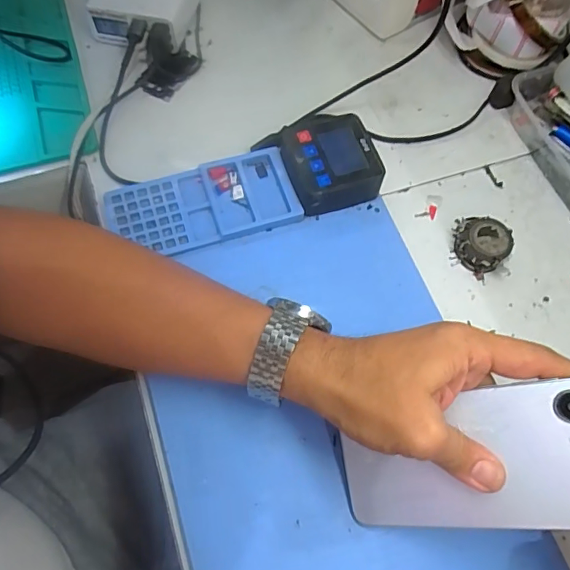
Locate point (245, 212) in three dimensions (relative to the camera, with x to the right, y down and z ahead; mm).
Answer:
(-33, -60, 389)

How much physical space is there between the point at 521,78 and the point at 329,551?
1.375 feet

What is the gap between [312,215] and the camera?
393mm

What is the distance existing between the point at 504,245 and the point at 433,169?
9.8 cm

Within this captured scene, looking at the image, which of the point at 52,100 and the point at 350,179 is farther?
the point at 52,100

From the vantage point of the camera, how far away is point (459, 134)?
1.465ft

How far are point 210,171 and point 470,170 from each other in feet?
0.76

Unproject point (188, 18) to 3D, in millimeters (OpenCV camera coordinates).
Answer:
(-98, -271, 485)

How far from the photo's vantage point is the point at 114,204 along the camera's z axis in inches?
15.16

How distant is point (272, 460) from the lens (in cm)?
31.2

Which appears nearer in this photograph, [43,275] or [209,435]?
[43,275]

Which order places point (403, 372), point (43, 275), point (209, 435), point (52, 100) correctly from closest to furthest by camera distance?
point (403, 372), point (43, 275), point (209, 435), point (52, 100)

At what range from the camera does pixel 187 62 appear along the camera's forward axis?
0.47m

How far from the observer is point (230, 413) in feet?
1.06

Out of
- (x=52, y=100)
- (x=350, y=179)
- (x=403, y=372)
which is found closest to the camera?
(x=403, y=372)

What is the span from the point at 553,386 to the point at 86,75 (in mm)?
524

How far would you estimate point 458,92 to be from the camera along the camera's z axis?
466 millimetres

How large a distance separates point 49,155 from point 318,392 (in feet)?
1.06

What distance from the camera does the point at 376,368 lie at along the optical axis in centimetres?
25.9

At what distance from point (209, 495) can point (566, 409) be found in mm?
215

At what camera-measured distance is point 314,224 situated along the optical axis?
1.286ft

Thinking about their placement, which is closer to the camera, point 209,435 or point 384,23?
point 209,435

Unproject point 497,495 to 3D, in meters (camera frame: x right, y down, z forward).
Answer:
(0.117, 0.116, 0.261)
